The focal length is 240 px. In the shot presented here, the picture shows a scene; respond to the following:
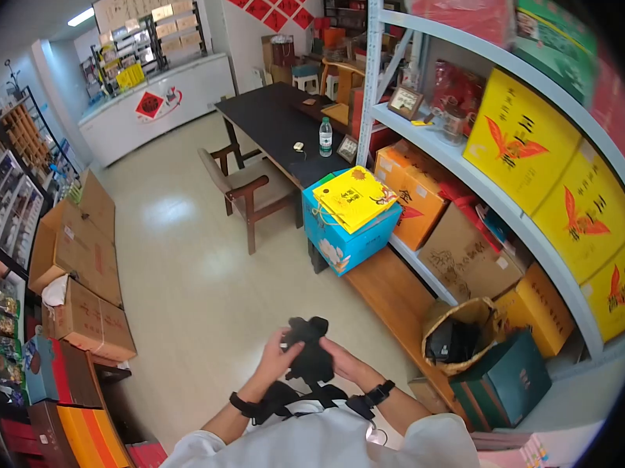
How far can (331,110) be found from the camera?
1.428m

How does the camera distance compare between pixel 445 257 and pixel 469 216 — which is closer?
pixel 469 216

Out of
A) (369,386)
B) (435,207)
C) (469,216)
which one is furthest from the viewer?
(435,207)

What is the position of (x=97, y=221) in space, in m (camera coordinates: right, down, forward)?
(-1.817, -0.106, 1.423)

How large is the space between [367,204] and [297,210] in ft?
3.026

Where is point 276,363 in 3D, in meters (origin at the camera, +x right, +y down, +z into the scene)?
(-0.067, 0.254, 0.417)

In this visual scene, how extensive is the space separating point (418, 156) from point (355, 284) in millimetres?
703

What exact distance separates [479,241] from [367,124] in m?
0.651

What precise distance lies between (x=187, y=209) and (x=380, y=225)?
5.943 feet

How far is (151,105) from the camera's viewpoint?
226.1 cm

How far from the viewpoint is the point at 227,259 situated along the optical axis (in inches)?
65.90

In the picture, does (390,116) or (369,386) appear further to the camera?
(390,116)

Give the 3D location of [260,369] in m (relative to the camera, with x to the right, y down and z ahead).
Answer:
(-0.097, 0.268, 0.411)

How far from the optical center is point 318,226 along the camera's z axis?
106.5 centimetres

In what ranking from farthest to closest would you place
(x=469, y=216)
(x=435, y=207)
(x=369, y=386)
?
(x=435, y=207), (x=469, y=216), (x=369, y=386)

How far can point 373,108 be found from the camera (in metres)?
0.848

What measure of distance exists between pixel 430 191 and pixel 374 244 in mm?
362

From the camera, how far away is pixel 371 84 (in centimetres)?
77.3

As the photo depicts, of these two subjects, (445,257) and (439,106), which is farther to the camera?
(445,257)

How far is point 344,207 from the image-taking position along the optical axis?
3.004 feet

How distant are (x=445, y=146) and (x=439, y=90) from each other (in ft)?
0.999

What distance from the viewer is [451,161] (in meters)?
0.698

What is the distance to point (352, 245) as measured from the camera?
949 mm
